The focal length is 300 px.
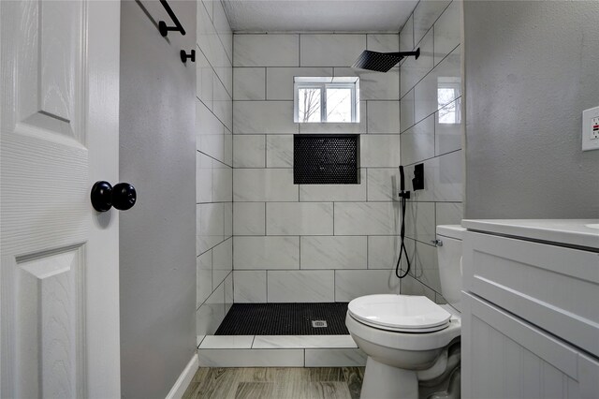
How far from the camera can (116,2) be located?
26.3 inches

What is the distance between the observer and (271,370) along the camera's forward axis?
5.68 ft

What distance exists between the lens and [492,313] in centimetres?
74

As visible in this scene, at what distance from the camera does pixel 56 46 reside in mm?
481

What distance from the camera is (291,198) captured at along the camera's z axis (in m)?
2.56

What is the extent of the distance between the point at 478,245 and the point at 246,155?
2041mm

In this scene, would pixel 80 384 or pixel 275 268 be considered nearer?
pixel 80 384

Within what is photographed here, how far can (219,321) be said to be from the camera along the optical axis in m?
2.09

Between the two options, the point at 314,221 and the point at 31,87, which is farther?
the point at 314,221

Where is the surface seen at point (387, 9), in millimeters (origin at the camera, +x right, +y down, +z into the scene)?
(675, -1463, 2277)

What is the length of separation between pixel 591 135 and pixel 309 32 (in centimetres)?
224

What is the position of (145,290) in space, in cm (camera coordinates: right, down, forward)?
(-58, 34, 111)

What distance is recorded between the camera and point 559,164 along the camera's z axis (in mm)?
1024

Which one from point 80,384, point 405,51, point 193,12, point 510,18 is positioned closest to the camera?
point 80,384

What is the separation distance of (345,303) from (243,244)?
101 cm

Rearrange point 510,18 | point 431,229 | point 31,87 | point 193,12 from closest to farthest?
point 31,87, point 510,18, point 193,12, point 431,229

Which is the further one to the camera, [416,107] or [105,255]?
[416,107]

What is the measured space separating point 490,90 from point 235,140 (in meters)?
1.86

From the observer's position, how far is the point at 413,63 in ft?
7.29

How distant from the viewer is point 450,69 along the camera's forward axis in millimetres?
1660

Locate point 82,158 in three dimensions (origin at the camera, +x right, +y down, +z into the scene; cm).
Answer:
(-39, -7, 54)

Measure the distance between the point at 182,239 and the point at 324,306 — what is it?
1455mm

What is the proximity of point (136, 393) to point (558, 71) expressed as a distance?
6.07 ft
